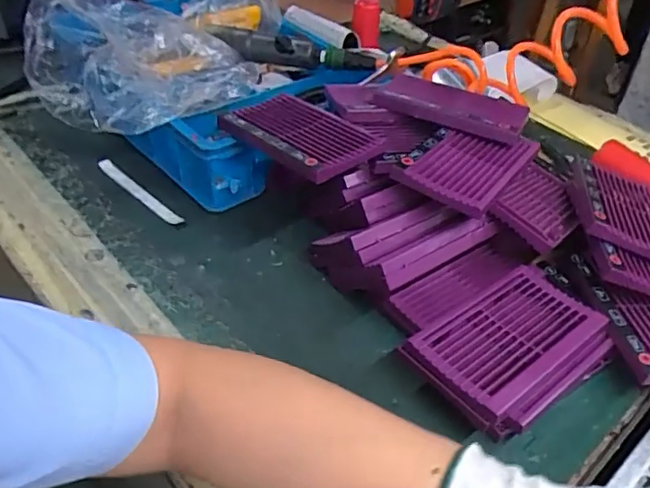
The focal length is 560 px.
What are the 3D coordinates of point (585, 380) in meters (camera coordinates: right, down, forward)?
(0.215, 0.112, 0.441)

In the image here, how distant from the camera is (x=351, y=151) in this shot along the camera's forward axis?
1.662ft

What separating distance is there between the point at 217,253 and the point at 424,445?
327 millimetres

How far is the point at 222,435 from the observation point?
29.6cm

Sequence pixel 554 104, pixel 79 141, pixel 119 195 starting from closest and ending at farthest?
pixel 119 195
pixel 79 141
pixel 554 104

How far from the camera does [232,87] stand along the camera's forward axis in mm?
650

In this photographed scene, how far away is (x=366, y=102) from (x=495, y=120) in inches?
5.11

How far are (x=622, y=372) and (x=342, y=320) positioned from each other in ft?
0.80

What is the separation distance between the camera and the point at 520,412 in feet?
1.31

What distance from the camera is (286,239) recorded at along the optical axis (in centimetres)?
56.8

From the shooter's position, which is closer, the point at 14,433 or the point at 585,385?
the point at 14,433

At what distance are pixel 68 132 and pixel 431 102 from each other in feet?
1.41

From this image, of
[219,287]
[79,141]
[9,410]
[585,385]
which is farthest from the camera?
[79,141]

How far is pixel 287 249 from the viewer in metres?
0.56

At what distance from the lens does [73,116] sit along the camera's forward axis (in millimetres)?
538

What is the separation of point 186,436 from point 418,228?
278 millimetres

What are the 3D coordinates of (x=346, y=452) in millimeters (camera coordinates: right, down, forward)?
(11, 107, 278)

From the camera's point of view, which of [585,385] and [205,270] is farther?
[205,270]

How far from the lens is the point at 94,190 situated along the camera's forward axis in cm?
61.3

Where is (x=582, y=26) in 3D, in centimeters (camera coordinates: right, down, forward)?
(82.3, -69.1, 177.2)

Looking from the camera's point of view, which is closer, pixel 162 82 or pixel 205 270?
pixel 205 270

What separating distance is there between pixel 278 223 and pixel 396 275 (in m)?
0.18

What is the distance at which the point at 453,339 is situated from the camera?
0.42 metres
